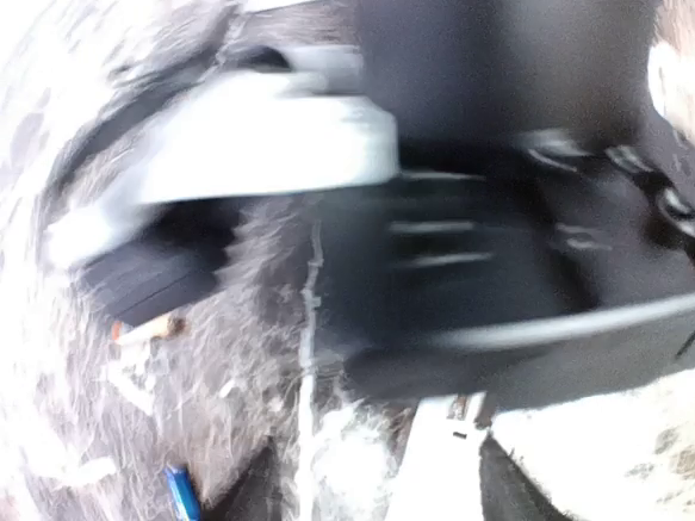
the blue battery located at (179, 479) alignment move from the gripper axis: Left by 102 mm and down by 98 mm.
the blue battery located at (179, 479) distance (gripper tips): 148 mm.
